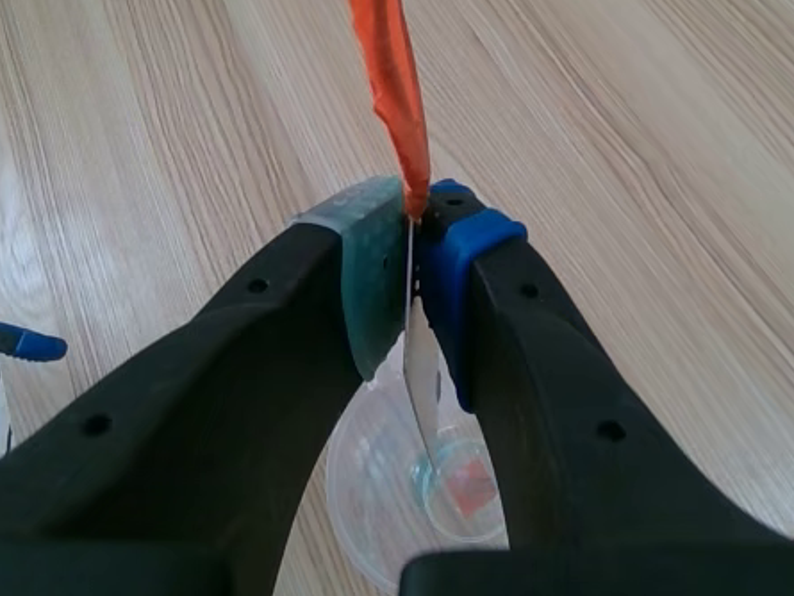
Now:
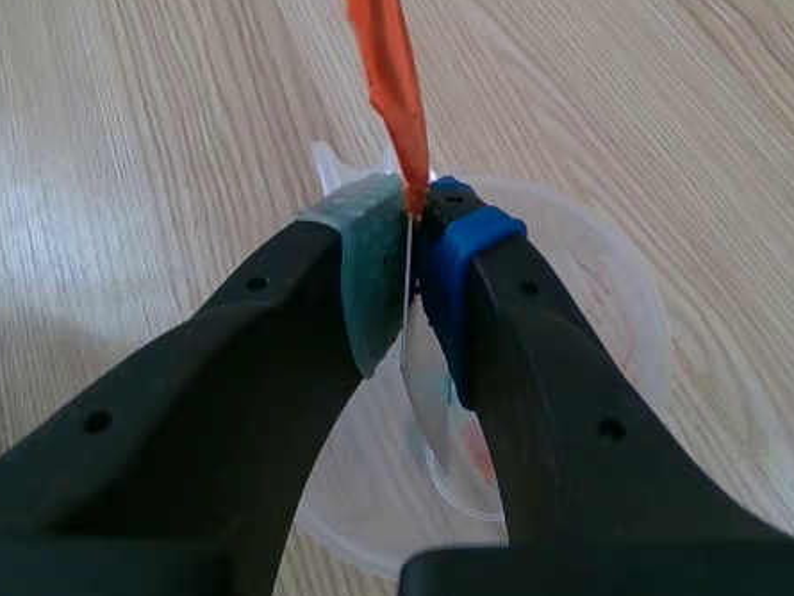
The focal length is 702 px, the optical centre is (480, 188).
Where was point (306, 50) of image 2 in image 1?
[319, 191]
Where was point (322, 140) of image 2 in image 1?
hidden
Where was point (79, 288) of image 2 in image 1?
hidden
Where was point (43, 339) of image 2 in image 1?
hidden
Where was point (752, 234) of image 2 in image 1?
[642, 334]
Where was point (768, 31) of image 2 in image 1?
[660, 172]
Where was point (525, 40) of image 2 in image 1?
[483, 181]
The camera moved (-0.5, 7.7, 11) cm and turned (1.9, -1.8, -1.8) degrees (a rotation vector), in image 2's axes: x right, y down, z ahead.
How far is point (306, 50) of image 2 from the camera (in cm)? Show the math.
Match in image 1: (319, 191)
Lens distortion: small
Without the rotation = (319, 191) rotated by (-1.9, 1.8, 1.8) degrees = (342, 210)
Parallax in y = 210 − 50 = 160 px
Pixels from centre = 210 − 188 = 22 px
Depth = (focal length × move down − pixels from centre × move ahead) ÷ parallax = (702 × 7.7 − 22 × 11) ÷ 160 = (5405.4 − 242) ÷ 160 = 5163.4 ÷ 160 = 32.3 cm
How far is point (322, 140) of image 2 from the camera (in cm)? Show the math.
Match in image 1: hidden, so can't triangulate
Depth by eye ≈ 29.8 cm
